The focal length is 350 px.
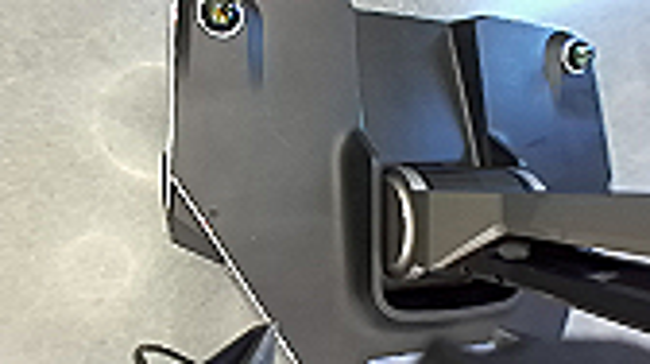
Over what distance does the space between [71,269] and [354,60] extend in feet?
2.040

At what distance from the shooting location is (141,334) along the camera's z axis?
0.667m

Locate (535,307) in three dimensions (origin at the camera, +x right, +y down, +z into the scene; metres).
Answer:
(0.291, 0.174, 0.484)

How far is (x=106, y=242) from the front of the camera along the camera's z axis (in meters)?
0.654

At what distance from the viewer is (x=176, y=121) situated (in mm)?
390

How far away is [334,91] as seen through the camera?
17.20 inches

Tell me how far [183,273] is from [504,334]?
0.558 metres

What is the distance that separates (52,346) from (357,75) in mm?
714

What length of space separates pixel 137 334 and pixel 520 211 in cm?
69.6

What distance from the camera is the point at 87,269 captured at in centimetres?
64.7

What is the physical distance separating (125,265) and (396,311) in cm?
52.7

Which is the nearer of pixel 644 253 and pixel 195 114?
pixel 644 253

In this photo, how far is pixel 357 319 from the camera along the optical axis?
397 mm

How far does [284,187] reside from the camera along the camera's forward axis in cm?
40.4

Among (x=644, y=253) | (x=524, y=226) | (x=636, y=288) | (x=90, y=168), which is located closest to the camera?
(x=644, y=253)

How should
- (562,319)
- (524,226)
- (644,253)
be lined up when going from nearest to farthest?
(644,253)
(524,226)
(562,319)

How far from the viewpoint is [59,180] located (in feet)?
2.090

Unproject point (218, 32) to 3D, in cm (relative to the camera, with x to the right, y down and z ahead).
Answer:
(-12.3, -17.3, 40.6)

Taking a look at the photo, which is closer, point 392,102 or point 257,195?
point 257,195

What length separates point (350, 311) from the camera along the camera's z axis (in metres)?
0.396

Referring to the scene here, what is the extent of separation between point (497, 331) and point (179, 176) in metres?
0.442

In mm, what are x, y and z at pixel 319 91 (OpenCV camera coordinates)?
(-7, -112, 433)
